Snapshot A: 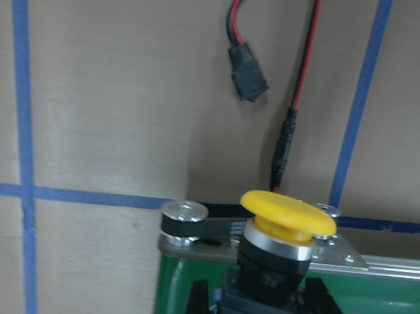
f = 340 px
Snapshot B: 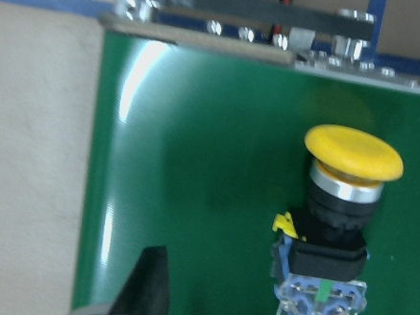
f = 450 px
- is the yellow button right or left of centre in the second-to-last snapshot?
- Right
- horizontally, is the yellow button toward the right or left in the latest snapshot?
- Right
